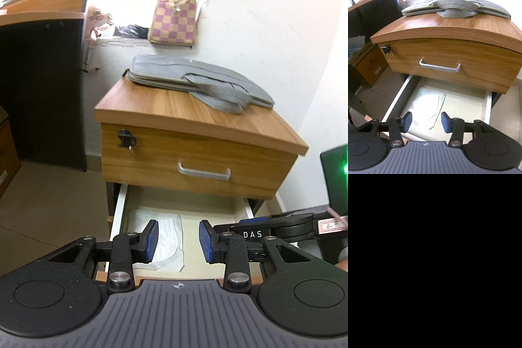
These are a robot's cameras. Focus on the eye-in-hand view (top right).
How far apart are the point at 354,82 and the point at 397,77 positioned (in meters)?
0.640

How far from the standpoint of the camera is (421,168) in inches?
1.48

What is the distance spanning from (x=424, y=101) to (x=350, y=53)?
3.705 feet

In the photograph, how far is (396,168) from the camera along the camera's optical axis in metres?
0.035

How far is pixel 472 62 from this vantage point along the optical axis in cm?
22.8

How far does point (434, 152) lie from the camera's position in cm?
5.0

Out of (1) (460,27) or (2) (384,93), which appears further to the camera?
(2) (384,93)

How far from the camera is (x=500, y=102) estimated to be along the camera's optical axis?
67.2 centimetres

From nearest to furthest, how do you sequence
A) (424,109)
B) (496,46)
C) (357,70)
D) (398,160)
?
(398,160) → (496,46) → (424,109) → (357,70)

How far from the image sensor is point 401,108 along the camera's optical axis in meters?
0.419

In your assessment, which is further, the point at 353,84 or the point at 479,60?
the point at 353,84

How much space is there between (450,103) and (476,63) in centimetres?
23.1

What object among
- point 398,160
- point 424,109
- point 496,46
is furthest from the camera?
point 424,109

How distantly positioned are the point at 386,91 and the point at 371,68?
37.2cm

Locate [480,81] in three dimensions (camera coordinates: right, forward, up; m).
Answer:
(0.122, 0.261, 0.016)

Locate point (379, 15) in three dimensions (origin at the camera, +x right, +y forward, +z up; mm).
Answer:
(-509, 724, 722)

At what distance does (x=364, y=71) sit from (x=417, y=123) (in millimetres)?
1005

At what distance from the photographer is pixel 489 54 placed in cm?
19.2

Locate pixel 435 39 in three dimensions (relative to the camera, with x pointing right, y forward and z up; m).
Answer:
(0.004, 0.217, 0.108)

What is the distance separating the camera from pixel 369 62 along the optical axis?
3.379ft

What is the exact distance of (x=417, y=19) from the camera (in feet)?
0.872

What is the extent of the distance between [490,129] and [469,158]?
0.146ft

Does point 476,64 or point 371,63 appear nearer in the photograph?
point 476,64
